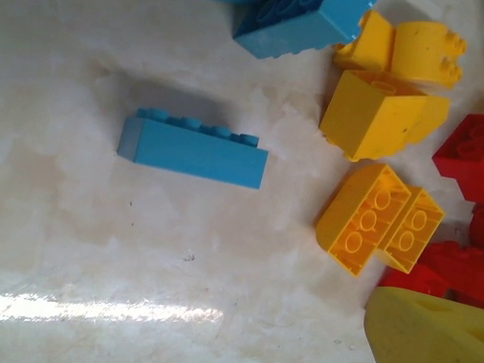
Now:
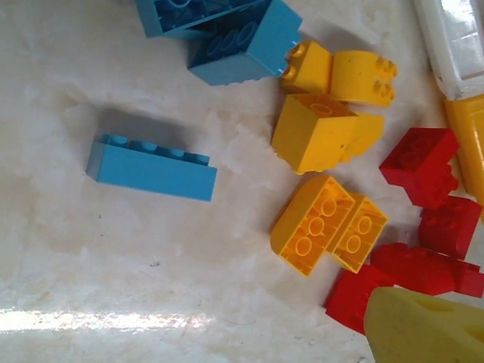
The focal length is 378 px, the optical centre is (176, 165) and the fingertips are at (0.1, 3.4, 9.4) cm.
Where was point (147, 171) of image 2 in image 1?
[191, 151]
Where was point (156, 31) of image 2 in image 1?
out of view
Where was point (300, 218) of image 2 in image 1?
[352, 211]
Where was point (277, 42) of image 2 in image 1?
[353, 1]
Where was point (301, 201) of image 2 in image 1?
[352, 191]
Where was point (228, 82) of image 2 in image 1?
[279, 53]
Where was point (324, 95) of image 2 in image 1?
[384, 72]
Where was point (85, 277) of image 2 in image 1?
[113, 271]
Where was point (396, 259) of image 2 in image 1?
[449, 259]
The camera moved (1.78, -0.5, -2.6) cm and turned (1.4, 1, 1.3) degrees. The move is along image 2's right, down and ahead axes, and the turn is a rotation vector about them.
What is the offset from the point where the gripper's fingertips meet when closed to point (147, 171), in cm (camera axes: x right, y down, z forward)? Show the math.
In image 1: (191, 151)
Lens distortion: small
Corrected for the turn = (191, 151) rotated by (-1.4, -1, -1.3) degrees = (184, 160)
Parallax in x = 184 - 147 = 37 px
Pixels from centre = 184 - 176 = 8 px
Depth = (focal length * move right - pixels from centre * move ahead) / parallax = (378 * 1.78 - 8 * (-2.6)) / 37 = (672.84 - (-20.8)) / 37 = 693.64 / 37 = 18.7 cm
Right of the camera = (x - centre x) * depth / focal length = (147 - 176) * 18.7 / 378 = -1.4 cm
Down from the camera = (y - centre y) * depth / focal length = (171 - 165) * 18.7 / 378 = 0.3 cm
From the fingertips = (right, down, depth) - fingertips = (-1.4, 0.3, 18.7) - (0.1, 3.4, 9.4) = (-1.5, -3.1, 9.3) cm
Is that point where the fingertips would close? no
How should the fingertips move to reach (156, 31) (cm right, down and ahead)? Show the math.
In image 1: out of view, so can't triangulate
Estimated depth ~ 17.2 cm
Right of the camera = (x - centre x) * depth / focal length = (156 - 176) * 17.2 / 378 = -0.9 cm
Down from the camera = (y - centre y) * depth / focal length = (31 - 165) * 17.2 / 378 = -6.1 cm
From the fingertips = (right, down, depth) - fingertips = (-0.9, -6.1, 17.2) - (0.1, 3.4, 9.4) = (-1.0, -9.5, 7.8) cm
Is that point where the fingertips would close? no
